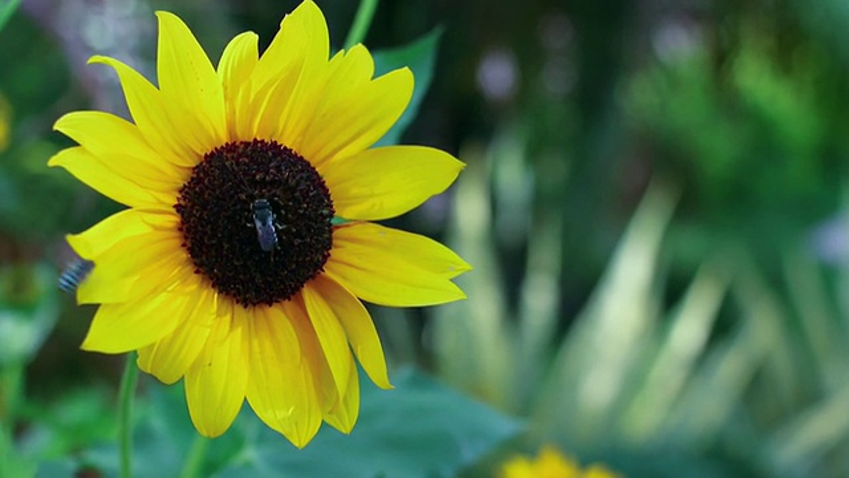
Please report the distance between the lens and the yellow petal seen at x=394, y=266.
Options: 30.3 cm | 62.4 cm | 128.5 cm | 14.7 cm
30.3 cm
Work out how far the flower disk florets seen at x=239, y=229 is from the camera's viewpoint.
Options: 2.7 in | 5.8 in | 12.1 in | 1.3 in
12.1 in
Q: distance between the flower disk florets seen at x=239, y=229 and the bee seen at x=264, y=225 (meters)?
0.008 m
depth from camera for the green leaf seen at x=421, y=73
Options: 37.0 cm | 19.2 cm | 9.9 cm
37.0 cm
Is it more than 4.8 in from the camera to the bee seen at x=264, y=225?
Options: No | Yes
Yes
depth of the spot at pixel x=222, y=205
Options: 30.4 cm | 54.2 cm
30.4 cm
